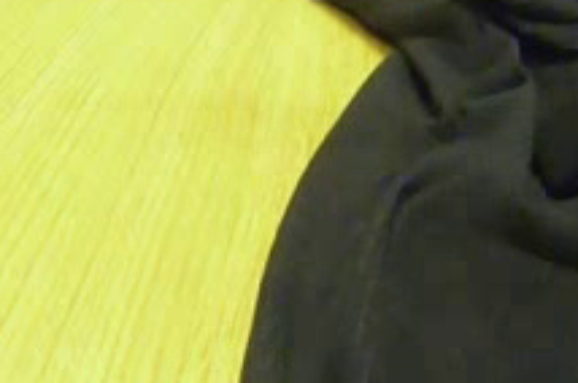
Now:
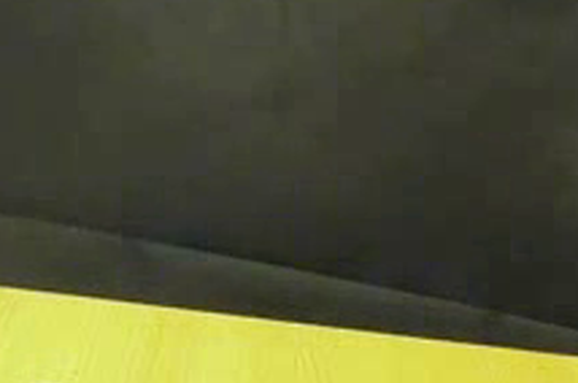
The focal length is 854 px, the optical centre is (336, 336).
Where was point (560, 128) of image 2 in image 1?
out of view
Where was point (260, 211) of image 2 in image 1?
out of view
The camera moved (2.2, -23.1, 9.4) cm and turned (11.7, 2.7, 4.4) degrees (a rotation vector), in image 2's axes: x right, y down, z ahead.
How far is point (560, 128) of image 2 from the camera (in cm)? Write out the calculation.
Same point in image 1: out of view, so can't triangulate
Depth by eye ≈ 58.7 cm
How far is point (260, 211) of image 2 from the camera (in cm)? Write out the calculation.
Same point in image 1: out of view, so can't triangulate
Depth by eye ≈ 62.3 cm
